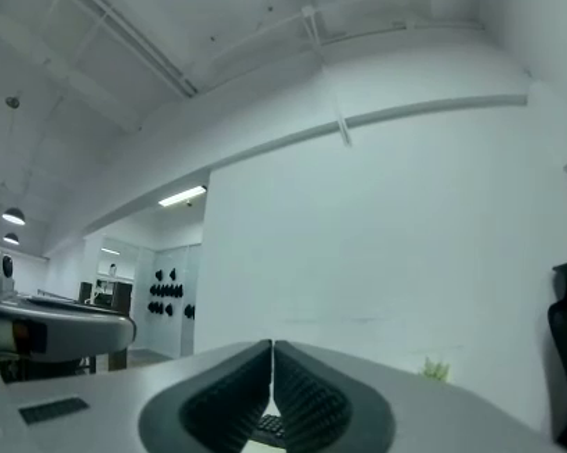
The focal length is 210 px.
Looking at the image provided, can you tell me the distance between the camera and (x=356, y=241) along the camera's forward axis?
963 millimetres

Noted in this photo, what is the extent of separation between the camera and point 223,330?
1077mm

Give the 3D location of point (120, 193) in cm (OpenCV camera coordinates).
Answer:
(-202.7, -42.9, 219.4)

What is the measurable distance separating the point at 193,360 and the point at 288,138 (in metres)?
1.399

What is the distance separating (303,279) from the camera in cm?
100.1

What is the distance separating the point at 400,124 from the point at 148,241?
16.553 ft

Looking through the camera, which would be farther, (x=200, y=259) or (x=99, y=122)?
(x=99, y=122)

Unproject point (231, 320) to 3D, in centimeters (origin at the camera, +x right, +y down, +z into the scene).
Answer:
(-29.0, 52.3, 108.1)

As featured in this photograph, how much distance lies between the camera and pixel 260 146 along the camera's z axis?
1.389 metres

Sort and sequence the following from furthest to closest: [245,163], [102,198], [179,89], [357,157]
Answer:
[102,198]
[179,89]
[245,163]
[357,157]

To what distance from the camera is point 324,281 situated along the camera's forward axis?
37.75 inches

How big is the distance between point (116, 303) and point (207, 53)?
8.979 feet

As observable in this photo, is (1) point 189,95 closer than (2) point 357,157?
No

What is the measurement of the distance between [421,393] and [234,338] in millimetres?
1168

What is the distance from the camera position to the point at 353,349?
798 millimetres

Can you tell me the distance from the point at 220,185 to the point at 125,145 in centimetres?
261.5

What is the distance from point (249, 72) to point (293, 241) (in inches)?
72.46

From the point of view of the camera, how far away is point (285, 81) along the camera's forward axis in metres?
1.560

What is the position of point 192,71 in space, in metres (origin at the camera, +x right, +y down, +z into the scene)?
(-1.008, -1.765, 1.958)

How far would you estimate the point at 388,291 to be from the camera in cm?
83.0

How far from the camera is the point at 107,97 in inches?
82.98

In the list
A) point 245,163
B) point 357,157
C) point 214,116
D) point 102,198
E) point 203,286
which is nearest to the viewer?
point 357,157

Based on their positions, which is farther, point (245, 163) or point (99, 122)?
point (99, 122)
